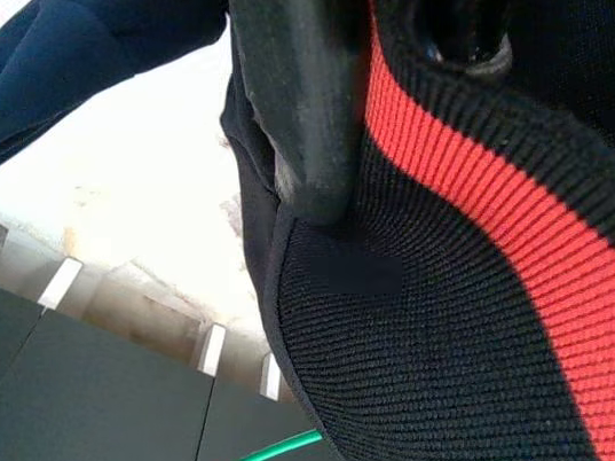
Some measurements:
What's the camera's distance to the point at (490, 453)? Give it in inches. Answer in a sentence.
In this image, the depth of the point at (490, 453) is roughly 2.3 in.
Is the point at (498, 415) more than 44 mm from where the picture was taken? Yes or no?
yes
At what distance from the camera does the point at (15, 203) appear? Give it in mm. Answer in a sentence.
In camera coordinates, the point at (15, 203) has a depth of 1040 mm.
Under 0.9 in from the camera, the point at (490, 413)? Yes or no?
no
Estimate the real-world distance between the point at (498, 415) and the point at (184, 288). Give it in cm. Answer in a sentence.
The point at (184, 288) lies at a distance from the point at (498, 415) of about 117.6 cm.
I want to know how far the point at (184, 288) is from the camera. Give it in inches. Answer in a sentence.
The distance between the lens and the point at (184, 288) is 46.4 in.
